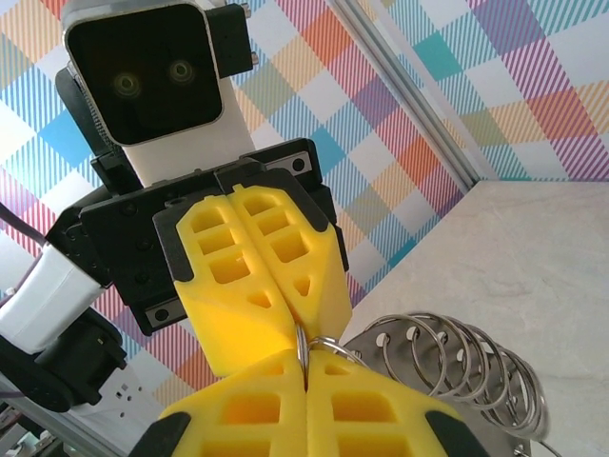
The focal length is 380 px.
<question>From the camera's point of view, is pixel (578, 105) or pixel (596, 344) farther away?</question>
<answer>Pixel (578, 105)</answer>
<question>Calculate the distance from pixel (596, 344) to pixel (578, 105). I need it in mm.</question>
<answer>About 360 mm</answer>
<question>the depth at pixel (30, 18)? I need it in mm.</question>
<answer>About 666 mm</answer>
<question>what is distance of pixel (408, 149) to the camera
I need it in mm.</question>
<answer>About 883 mm</answer>
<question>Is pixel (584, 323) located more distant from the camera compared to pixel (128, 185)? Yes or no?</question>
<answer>Yes</answer>
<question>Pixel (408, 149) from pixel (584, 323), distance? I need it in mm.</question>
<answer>About 536 mm</answer>
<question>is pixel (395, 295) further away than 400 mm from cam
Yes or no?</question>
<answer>Yes</answer>
